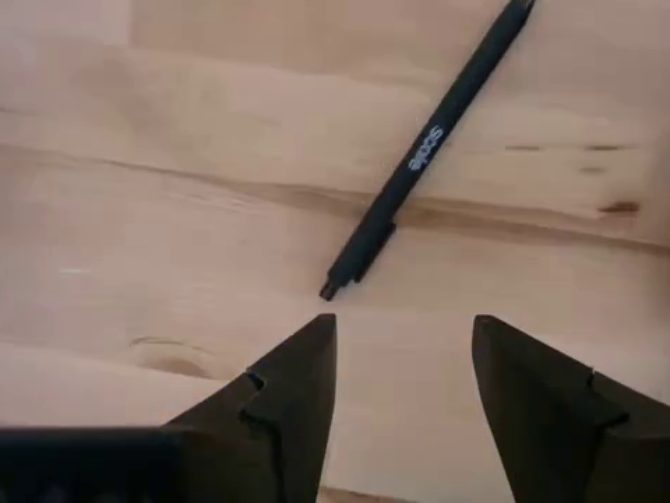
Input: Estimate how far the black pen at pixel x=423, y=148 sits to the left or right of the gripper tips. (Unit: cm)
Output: right by 1.1
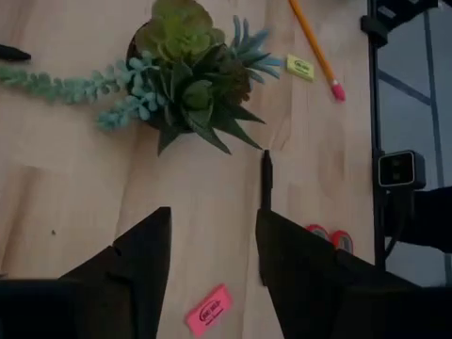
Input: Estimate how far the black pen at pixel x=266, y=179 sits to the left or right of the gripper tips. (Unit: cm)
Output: right by 7.2
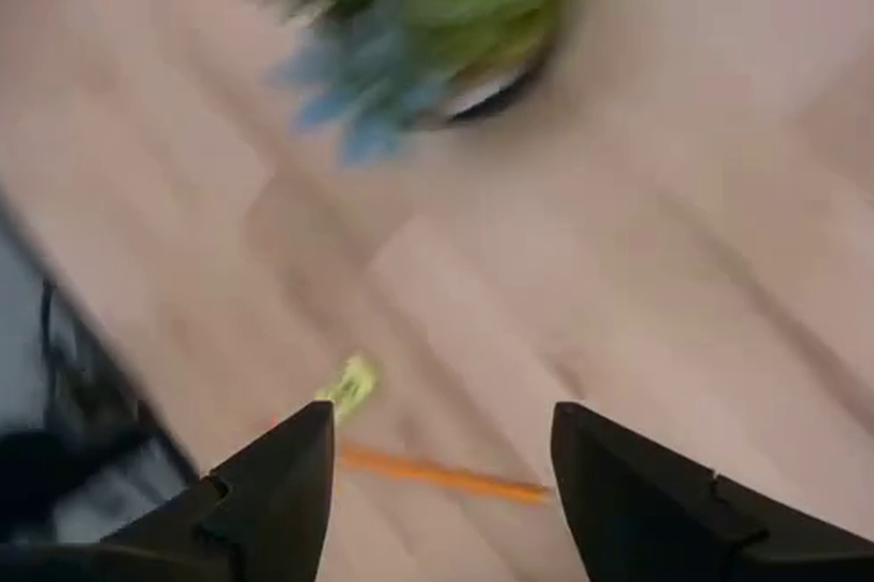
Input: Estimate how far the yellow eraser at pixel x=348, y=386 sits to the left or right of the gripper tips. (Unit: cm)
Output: left by 3.8
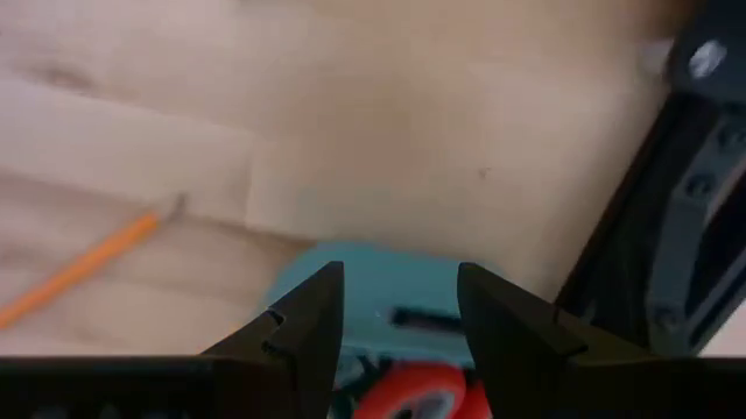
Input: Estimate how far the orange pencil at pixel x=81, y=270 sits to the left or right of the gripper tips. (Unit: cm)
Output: left by 15.2
